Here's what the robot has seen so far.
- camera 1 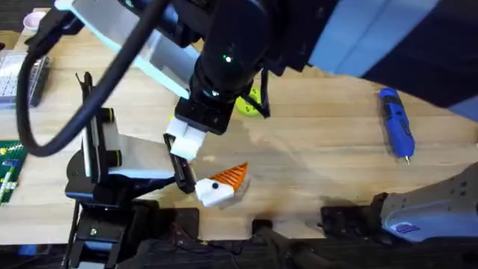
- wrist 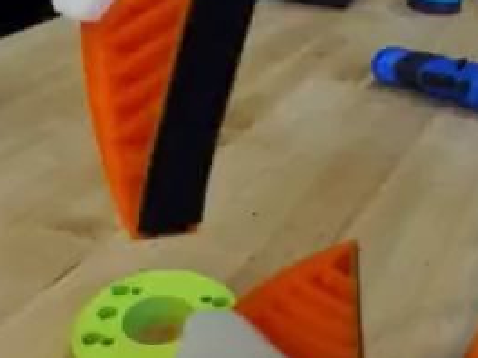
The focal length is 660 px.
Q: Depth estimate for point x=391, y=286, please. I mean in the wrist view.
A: 41.7 centimetres
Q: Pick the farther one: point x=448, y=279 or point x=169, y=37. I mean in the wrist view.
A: point x=448, y=279
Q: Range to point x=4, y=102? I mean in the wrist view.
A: 64.4 centimetres
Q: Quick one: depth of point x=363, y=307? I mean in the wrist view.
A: 41.1 centimetres
